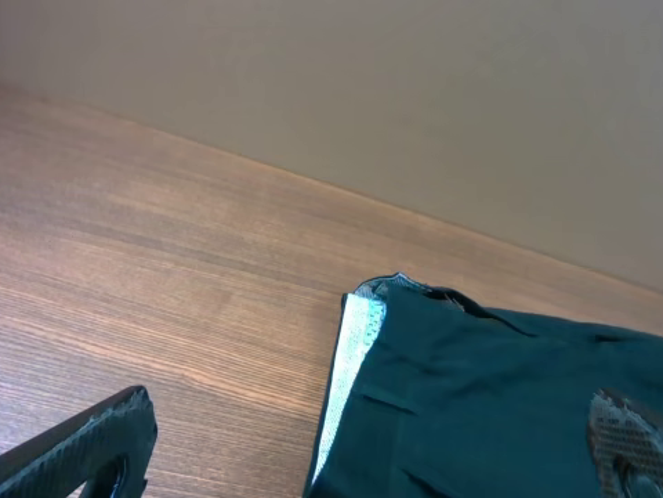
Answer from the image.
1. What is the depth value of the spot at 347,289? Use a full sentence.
The z-distance from the camera to the spot at 347,289 is 425 mm.
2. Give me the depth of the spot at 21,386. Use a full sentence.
Looking through the camera, the spot at 21,386 is about 265 mm away.
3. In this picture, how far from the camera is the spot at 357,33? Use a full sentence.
Relative to the camera, the spot at 357,33 sits at a depth of 497 mm.
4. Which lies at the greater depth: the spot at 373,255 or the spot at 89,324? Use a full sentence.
Ranking the spot at 373,255 and the spot at 89,324 by depth, the farther comes out as the spot at 373,255.
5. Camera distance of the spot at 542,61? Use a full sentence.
The range from the camera to the spot at 542,61 is 479 mm.
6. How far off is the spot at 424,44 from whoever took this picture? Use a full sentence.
The spot at 424,44 has a depth from the camera of 492 mm.
